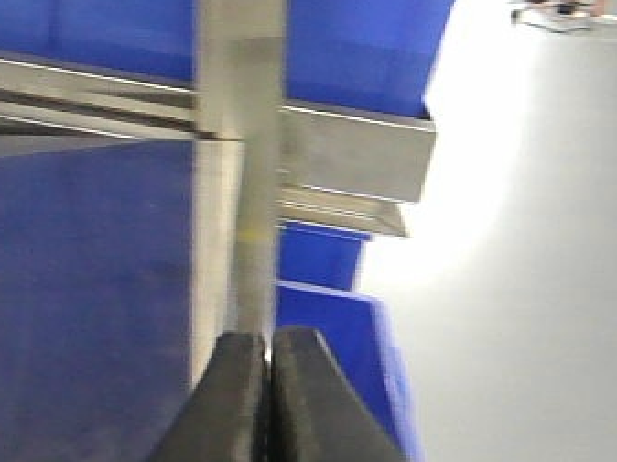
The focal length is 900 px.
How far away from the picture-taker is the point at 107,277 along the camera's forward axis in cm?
48.3

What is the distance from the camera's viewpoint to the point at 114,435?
37.2 centimetres

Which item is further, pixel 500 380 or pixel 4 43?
pixel 500 380

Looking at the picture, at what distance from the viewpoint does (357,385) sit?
1.265m

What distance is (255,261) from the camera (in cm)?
72.4

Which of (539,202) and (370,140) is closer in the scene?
(370,140)

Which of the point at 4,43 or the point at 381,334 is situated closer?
the point at 4,43

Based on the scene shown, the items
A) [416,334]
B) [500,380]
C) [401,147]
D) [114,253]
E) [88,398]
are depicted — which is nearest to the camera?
[88,398]

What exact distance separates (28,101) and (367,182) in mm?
280

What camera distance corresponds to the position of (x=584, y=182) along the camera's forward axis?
2.656 metres

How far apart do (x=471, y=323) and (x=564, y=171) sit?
0.949 meters

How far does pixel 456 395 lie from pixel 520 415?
0.118 metres

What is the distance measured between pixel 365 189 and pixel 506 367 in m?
1.157

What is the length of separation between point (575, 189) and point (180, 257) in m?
2.254

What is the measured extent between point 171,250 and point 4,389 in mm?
143

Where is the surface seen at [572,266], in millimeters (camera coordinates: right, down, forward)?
(621, 82, 2194)

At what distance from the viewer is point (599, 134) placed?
9.867ft

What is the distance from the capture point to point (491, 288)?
2088mm

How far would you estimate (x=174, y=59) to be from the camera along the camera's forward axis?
2.429ft

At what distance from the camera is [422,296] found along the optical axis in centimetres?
204.0

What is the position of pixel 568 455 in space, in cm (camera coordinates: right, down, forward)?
(43.7, 37.7, 159.5)

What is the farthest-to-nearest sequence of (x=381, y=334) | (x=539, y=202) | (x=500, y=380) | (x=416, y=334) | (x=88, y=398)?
1. (x=539, y=202)
2. (x=416, y=334)
3. (x=500, y=380)
4. (x=381, y=334)
5. (x=88, y=398)

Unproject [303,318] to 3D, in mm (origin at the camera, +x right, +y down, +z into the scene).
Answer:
(-8, 122, 1290)
